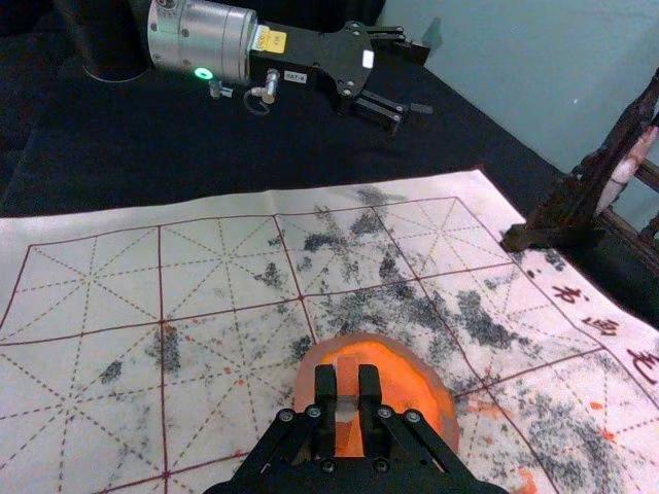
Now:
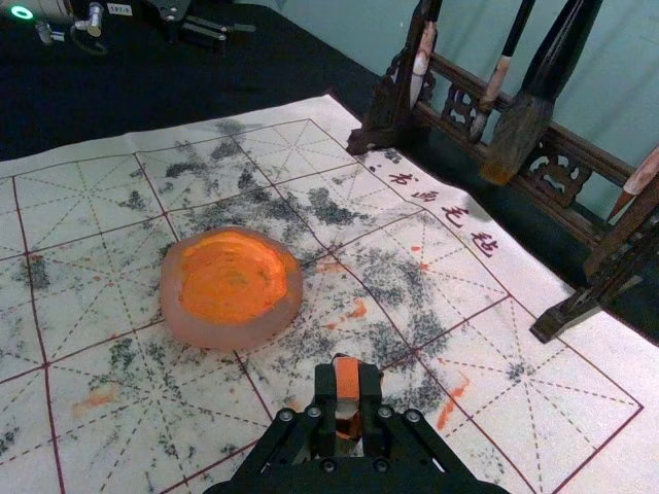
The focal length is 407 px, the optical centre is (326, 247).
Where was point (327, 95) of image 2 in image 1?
[477, 170]
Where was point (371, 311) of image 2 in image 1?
[542, 491]
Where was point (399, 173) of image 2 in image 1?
[563, 285]
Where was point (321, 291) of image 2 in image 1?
[476, 444]
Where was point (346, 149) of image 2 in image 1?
[499, 243]
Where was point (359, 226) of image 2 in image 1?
[520, 355]
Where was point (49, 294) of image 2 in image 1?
[179, 381]
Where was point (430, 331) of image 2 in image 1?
out of view
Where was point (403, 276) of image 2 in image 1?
[581, 445]
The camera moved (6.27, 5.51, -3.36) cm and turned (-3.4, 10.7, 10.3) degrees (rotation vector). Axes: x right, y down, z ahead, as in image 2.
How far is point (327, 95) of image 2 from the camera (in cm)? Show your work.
In image 1: (477, 170)
Lens distortion: small
Without the rotation = (477, 170) rotated by (3.4, -10.7, -10.3) degrees = (380, 131)
Parallax in x = 380 - 327 = 53 px
Pixels from centre = 380 - 326 = 54 px
Depth = (focal length · move right - pixels from centre · move ahead) / parallax = (407 · 6.27 - 54 · (-3.36)) / 53 = (2551.89 - (-181.44)) / 53 = 2733.33 / 53 = 51.6 cm
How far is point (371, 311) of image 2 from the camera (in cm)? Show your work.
In image 1: (542, 491)
Lens distortion: small
Without the rotation = (542, 491) rotated by (3.4, -10.7, -10.3) degrees = (481, 410)
Parallax in x = 481 - 371 = 110 px
Pixels from centre = 481 - 326 = 155 px
Depth = (focal length · move right - pixels from centre · move ahead) / parallax = (407 · 6.27 - 155 · (-3.36)) / 110 = (2551.89 - (-520.8)) / 110 = 3072.69 / 110 = 27.9 cm
